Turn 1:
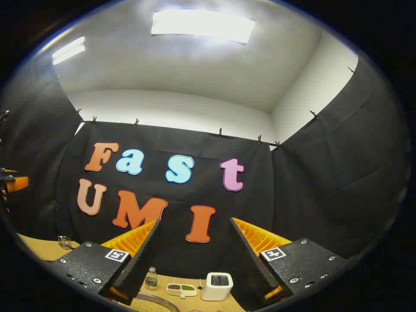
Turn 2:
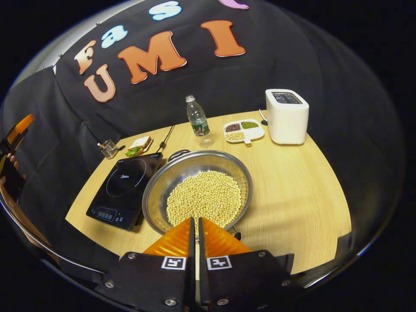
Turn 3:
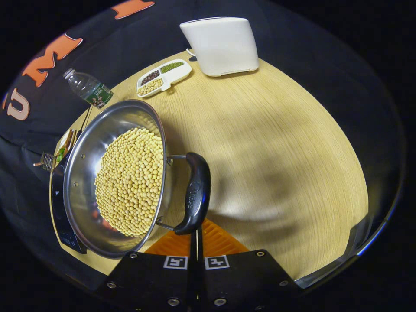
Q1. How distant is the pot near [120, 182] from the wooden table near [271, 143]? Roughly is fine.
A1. As the crow flies, the wooden table near [271, 143] to the pot near [120, 182] is 10 inches.

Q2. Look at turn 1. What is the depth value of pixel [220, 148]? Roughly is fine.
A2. Measured from the camera, pixel [220, 148] is 42 inches away.

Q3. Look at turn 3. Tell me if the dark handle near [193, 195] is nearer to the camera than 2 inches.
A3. No.

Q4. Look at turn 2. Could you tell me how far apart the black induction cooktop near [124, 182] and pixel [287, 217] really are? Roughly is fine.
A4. As the crow flies, the black induction cooktop near [124, 182] to pixel [287, 217] is 19 inches.

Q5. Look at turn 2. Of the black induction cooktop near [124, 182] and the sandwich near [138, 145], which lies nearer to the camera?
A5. Between the black induction cooktop near [124, 182] and the sandwich near [138, 145], the one more in the foreground is the black induction cooktop.

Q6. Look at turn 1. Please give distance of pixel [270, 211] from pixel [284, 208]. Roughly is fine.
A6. The distance separating pixel [270, 211] and pixel [284, 208] is roughly 4 inches.

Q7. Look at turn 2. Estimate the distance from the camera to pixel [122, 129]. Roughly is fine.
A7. Relative to the camera, pixel [122, 129] sits at a depth of 37 inches.

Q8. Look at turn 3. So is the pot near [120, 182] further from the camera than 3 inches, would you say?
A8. Yes.

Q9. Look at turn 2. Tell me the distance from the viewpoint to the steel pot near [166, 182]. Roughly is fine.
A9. The scene depth at the steel pot near [166, 182] is 15 inches.

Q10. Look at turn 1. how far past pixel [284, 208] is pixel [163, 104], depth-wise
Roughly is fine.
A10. The difference in camera distance, pixel [163, 104] minus pixel [284, 208], is 52 inches.

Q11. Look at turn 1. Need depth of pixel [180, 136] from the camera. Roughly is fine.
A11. Along the camera's viewing axis, pixel [180, 136] is 42 inches out.

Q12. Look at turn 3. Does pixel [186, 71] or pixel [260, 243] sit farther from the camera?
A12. Of pixel [186, 71] and pixel [260, 243], the one sitting further away is pixel [186, 71].

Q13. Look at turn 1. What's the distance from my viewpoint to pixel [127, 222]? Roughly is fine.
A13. The distance from the camera to pixel [127, 222] is 27 inches.

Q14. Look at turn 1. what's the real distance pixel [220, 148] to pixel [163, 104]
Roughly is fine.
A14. In the real scene, pixel [220, 148] and pixel [163, 104] are separated by 61 inches, point to point.

